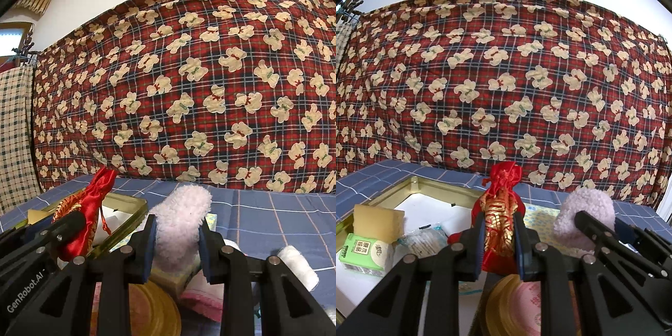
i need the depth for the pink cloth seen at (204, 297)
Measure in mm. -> 99 mm
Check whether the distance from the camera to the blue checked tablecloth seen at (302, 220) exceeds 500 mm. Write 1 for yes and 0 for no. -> 0
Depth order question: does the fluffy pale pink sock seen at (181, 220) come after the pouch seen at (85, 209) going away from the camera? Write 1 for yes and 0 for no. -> 0
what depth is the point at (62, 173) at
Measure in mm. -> 722 mm
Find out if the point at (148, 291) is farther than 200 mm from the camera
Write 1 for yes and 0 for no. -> 0
